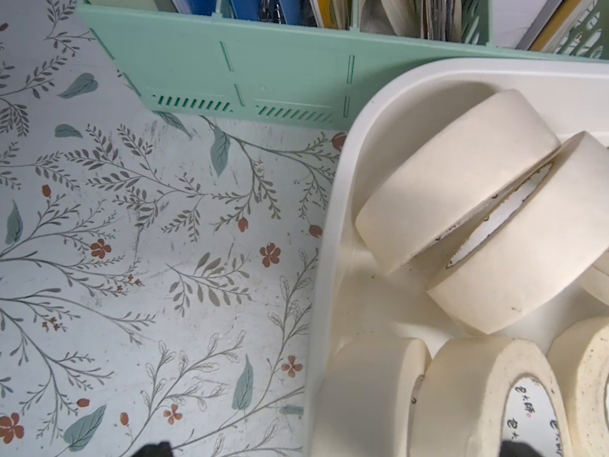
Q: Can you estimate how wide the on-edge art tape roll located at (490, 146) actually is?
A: Maybe 0.038 m.
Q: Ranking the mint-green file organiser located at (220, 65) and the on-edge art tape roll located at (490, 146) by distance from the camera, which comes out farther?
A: The mint-green file organiser is further.
